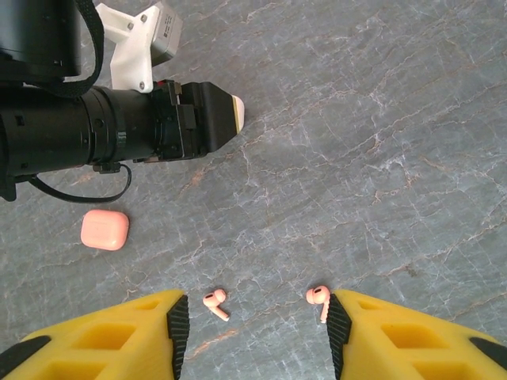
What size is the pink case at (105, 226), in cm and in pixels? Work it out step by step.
True size ≈ 4.4 cm
Edge pixels: (101, 249), (108, 210)
Apparent size = √((108 - 101)² + (249 - 210)²) = 40 px
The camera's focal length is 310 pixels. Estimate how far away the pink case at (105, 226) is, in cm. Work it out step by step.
Distance from the camera = focal length × true size / apparent size = 310 × 4.4 / 40 = 34.1 cm
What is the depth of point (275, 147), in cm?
33.3
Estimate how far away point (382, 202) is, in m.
0.291
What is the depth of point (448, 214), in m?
0.273
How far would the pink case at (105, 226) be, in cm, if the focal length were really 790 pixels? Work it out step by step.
Distance from the camera = focal length × true size / apparent size = 790 × 4.4 / 40 = 86.9 cm
